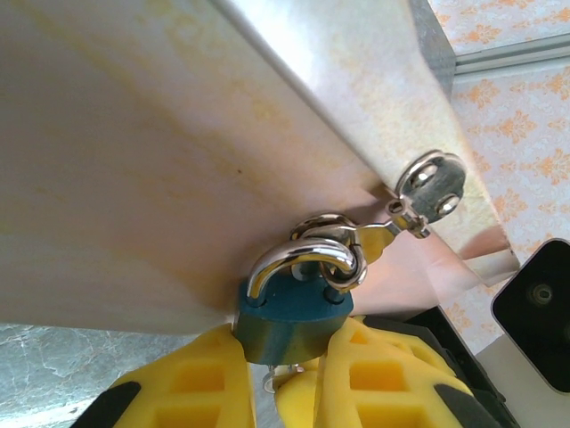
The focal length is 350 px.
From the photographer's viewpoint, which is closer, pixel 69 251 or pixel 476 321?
pixel 69 251

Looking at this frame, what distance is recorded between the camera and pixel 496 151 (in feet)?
2.077

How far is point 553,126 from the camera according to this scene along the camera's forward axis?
0.584m

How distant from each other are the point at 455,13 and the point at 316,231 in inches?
25.79

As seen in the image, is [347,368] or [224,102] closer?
[224,102]

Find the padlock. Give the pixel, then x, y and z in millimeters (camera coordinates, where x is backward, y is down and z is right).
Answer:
(289, 314), at (-74, 21, 2)

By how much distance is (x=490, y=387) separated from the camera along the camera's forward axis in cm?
13.4

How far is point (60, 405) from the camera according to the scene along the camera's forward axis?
0.179 metres

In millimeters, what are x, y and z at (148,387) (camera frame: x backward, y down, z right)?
(-62, 31, -24)

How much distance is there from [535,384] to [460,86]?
0.693 meters

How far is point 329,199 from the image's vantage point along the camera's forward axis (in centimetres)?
6.2

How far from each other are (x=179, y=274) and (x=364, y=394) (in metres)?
0.042

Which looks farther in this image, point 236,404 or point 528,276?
point 528,276

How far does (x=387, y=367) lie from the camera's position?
0.231ft

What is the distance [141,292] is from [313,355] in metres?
0.042

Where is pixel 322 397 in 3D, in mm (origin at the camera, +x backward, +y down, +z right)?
(-63, 33, 8)

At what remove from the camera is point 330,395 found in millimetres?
60

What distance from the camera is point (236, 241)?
67mm
